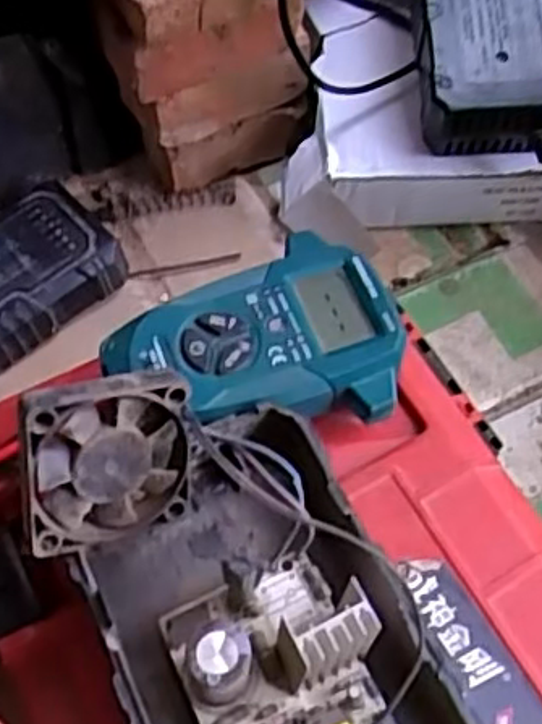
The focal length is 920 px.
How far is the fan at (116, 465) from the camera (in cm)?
27.9
